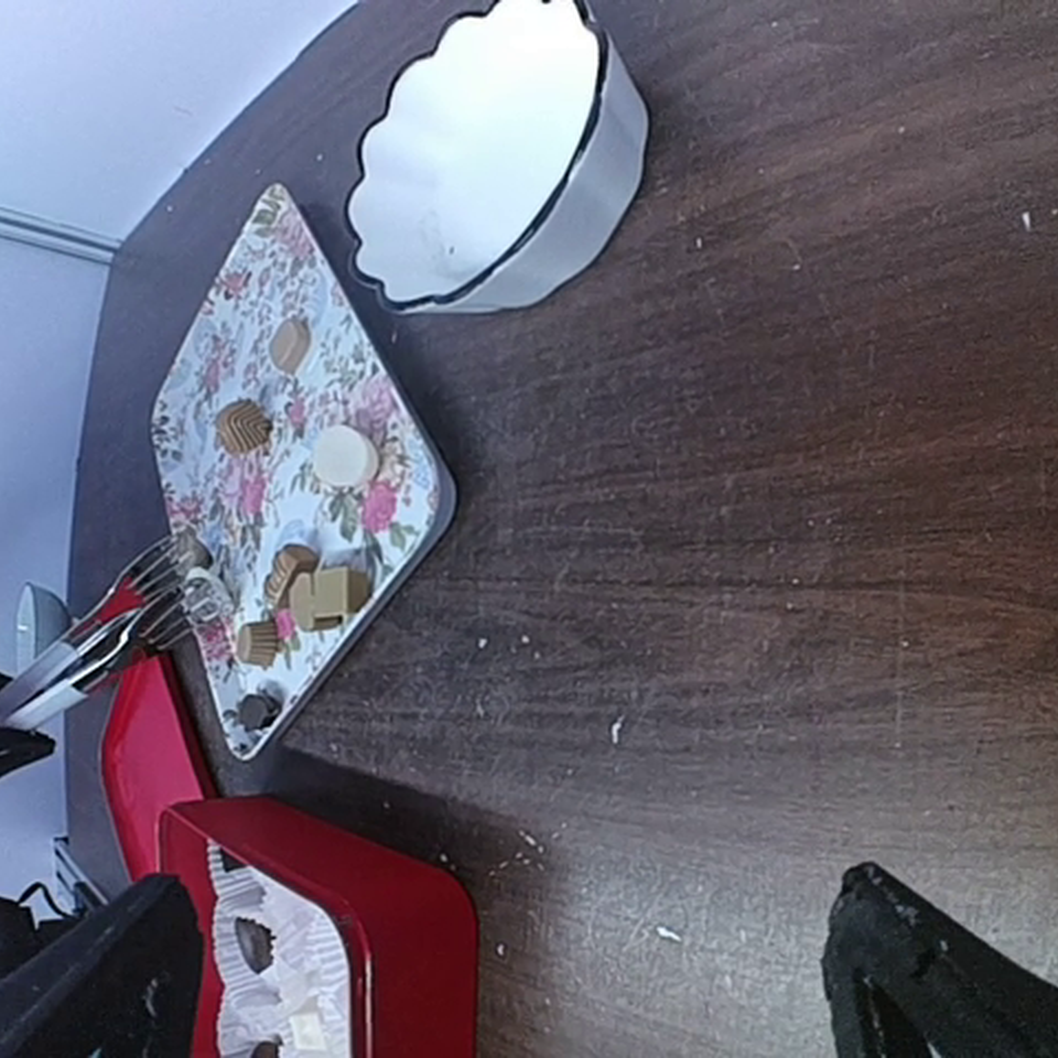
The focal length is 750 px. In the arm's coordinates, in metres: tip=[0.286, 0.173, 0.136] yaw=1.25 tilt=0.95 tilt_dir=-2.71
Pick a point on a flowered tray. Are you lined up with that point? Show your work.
Flowered tray: at (256, 505)
Going straight down, the gripper lands at: (835, 794)
Error right in the image ≈ -0.304 m
Error up in the image ≈ 0.136 m
Image right, in the arm's axes = (cos(yaw), sin(yaw)) = (cos(1.25), sin(1.25)) = (0.315, 0.949)
Image up, in the arm's axes = (-sin(yaw), cos(yaw)) = (-0.949, 0.315)
Move = error right × image right + error up × image up = -0.304 × (0.315, 0.949) + 0.136 × (-0.949, 0.315) = (-0.225, -0.246) m
Target = tip + move = (0.286, 0.173) + (-0.225, -0.246) = (0.061, -0.073) m
Distance to move = √((-0.225)² + (-0.246)²) = 0.333 m
Lined up (within 0.02 m)? 0.333 ≥ 0.02, so no
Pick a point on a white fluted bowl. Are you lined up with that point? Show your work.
White fluted bowl: at (505, 153)
Going straight down, the gripper lands at: (835, 794)
Error right in the image ≈ -0.101 m
Error up in the image ≈ 0.252 m
Image right, in the arm's axes = (cos(yaw), sin(yaw)) = (cos(1.25), sin(1.25)) = (0.315, 0.949)
Image up, in the arm's axes = (-sin(yaw), cos(yaw)) = (-0.949, 0.315)
Move = error right × image right + error up × image up = -0.101 × (0.315, 0.949) + 0.252 × (-0.949, 0.315) = (-0.271, -0.016) m
Target = tip + move = (0.286, 0.173) + (-0.271, -0.016) = (0.015, 0.157) m
Distance to move = √((-0.271)² + (-0.016)²) = 0.271 m
Lined up (within 0.02 m)? 0.271 ≥ 0.02, so no
